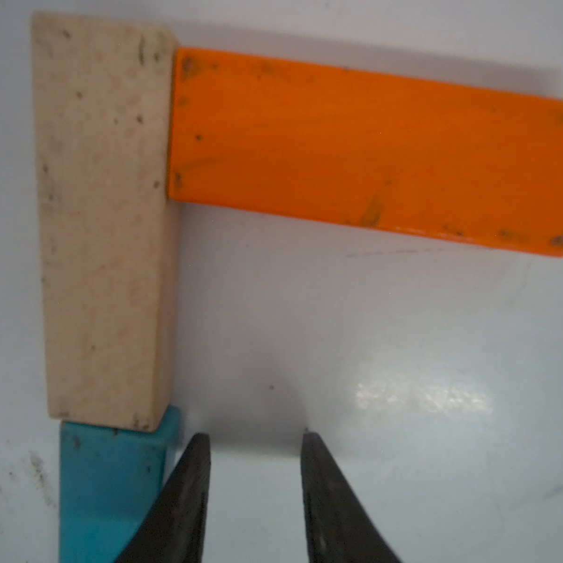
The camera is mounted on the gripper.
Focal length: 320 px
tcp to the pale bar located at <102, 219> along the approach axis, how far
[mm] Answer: approximately 6 millimeters
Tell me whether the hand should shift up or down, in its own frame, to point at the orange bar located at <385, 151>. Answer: up
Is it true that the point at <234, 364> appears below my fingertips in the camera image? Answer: no
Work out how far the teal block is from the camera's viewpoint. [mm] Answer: approximately 88 millimeters
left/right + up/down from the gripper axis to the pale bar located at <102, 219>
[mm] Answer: left by 35 millimeters; up by 66 millimeters
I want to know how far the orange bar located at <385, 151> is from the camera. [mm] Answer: approximately 66 millimeters
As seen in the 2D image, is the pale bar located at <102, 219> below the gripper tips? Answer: no
